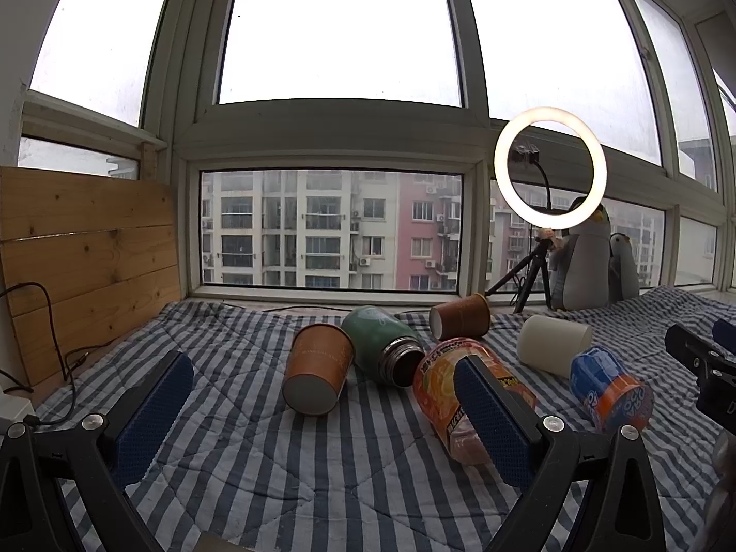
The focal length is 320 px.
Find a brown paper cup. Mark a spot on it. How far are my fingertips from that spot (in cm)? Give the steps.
Where the fingertips would meet: at (323, 343), depth ≈ 13.1 cm
Brown paper cup: at (321, 356), depth ≈ 30.2 cm
Ahead = object depth - fingertip depth = 30.2 - 13.1 = 17.1 cm
Right of the fingertips ≈ -0.3 cm
Down from the fingertips ≈ 5.9 cm
Distance = sqrt(ahead^2 + right^2 + down^2) = sqrt(17.1^2 + (-0.3)^2 + 5.9^2) = 18.1 cm
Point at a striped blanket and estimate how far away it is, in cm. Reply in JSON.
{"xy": [358, 491], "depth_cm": 18.5}
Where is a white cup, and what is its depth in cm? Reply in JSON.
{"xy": [548, 342], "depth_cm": 32.5}
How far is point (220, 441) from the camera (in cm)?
23.4
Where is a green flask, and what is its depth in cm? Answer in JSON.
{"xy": [389, 354], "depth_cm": 32.5}
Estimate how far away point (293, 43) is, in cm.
64.6
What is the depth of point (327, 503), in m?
0.173
